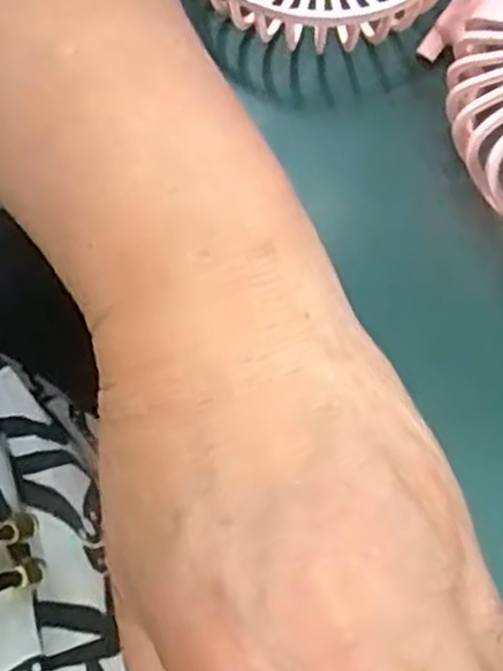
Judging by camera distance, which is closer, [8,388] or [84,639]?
[84,639]

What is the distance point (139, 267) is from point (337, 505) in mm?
66

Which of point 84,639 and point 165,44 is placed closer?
point 165,44

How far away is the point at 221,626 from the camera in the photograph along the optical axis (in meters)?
0.167

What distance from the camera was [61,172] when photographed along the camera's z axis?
19.4cm

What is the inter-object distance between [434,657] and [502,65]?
0.143 m

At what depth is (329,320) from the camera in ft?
0.647

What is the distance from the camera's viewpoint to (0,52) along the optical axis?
199 millimetres

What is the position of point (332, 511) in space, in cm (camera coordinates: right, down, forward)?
(1.6, 3.5, 17.3)

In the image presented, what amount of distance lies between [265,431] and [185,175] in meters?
0.059

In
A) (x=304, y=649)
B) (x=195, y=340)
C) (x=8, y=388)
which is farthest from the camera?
(x=8, y=388)

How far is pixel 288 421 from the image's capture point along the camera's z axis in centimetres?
18.2

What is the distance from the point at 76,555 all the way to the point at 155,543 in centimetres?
16.2

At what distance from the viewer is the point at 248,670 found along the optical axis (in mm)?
165

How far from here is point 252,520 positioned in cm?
17.1

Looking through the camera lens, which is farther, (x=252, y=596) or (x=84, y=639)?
(x=84, y=639)

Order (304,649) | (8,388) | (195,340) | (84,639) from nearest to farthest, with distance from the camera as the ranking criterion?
1. (304,649)
2. (195,340)
3. (84,639)
4. (8,388)

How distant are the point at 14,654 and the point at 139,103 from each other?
0.168 meters

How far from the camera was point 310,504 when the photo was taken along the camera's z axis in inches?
6.83

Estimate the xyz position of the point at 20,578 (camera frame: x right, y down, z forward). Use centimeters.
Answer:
(-7.0, 7.3, 26.2)

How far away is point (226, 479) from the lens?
0.574ft

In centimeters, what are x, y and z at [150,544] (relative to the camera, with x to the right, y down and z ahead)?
(-2.1, 4.3, 17.9)
